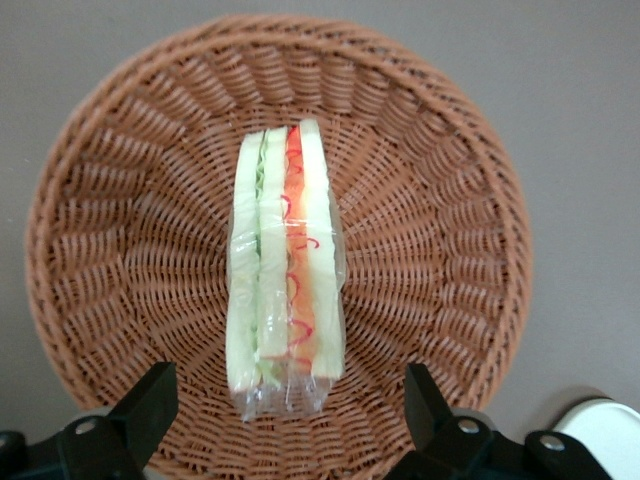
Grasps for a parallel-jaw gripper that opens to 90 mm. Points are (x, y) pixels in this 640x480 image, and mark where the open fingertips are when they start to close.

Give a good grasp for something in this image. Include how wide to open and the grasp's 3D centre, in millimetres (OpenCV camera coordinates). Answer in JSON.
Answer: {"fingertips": [[205, 260], [363, 244]], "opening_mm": 75, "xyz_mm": [-18, 3, 184]}

